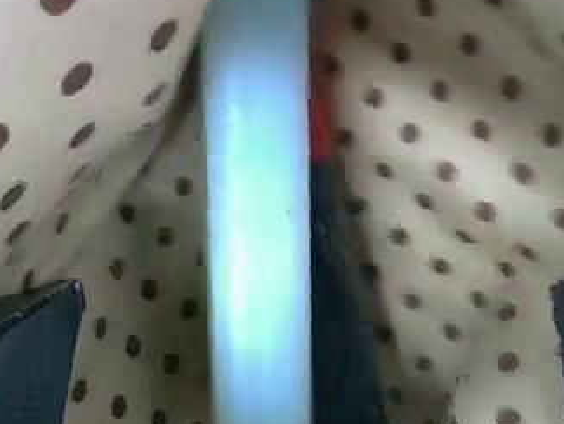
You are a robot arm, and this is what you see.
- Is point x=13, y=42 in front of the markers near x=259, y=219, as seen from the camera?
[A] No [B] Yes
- [B]
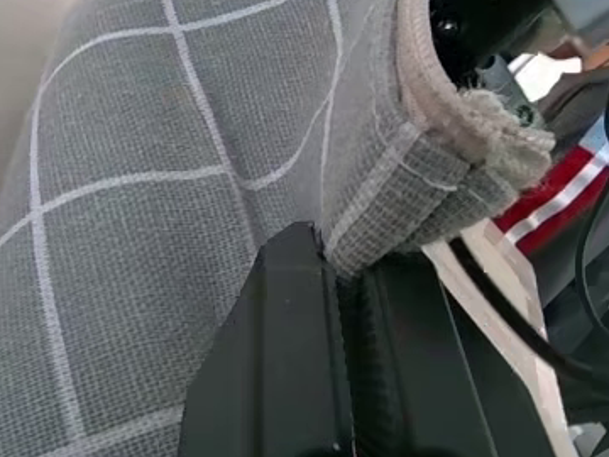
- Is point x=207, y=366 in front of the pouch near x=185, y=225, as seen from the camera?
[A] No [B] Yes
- [B]
